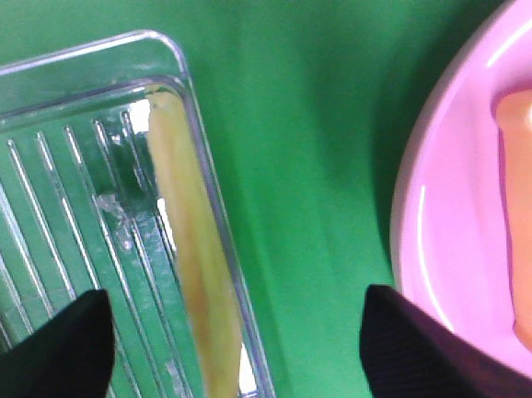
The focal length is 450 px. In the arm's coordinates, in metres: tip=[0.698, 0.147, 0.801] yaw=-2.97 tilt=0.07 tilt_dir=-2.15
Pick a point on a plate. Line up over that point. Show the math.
Plate: at (449, 232)
Where the gripper would land: (225, 227)
Gap right in the picture ≈ 0.092 m
Gap up in the picture ≈ 0.000 m
Picture right, in the arm's axes = (cos(yaw), sin(yaw)) = (cos(-2.97), sin(-2.97)) = (-0.985, -0.171)
Picture up, in the arm's axes = (-sin(yaw), cos(yaw)) = (0.171, -0.985)
Move = gap right · picture right + gap up · picture up = 0.092 · (-0.985, -0.171) + 0.000 · (0.171, -0.985) = (-0.091, -0.016) m
New position = tip + move = (0.698, 0.147) + (-0.091, -0.016) = (0.607, 0.131) m
Length of the move = √((-0.091)² + (-0.016)²) = 0.092 m
Already lined up (within 0.02 m)? 0.092 ≥ 0.02, so no
